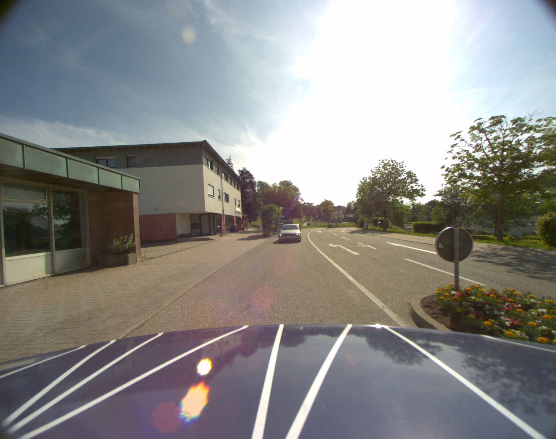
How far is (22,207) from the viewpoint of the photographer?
5.72 metres

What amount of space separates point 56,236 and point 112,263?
6.05 feet

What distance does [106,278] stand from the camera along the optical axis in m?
6.48

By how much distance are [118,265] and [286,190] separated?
96.2 ft

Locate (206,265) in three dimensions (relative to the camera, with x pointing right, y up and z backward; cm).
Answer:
(-283, -186, -806)

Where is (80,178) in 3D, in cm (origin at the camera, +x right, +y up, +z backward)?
(-583, 120, -609)

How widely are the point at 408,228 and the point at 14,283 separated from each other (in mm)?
55238

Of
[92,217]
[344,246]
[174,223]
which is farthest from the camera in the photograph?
[174,223]

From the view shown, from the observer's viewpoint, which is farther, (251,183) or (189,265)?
(251,183)

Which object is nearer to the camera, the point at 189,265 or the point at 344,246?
the point at 189,265

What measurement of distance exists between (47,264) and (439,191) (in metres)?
44.9

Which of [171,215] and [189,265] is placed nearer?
[189,265]

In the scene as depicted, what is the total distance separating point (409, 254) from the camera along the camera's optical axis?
9.18 metres

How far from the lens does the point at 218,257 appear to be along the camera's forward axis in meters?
9.80

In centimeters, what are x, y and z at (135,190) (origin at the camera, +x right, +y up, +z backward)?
(-579, 115, -834)

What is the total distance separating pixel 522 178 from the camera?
8317mm

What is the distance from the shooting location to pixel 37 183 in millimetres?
5615

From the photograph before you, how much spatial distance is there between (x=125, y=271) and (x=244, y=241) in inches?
451

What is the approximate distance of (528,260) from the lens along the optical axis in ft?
23.8

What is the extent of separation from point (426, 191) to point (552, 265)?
26551 mm

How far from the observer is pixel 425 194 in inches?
1142

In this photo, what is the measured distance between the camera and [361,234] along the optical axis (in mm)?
23760

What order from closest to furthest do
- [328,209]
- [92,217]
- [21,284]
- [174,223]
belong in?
[21,284], [92,217], [174,223], [328,209]
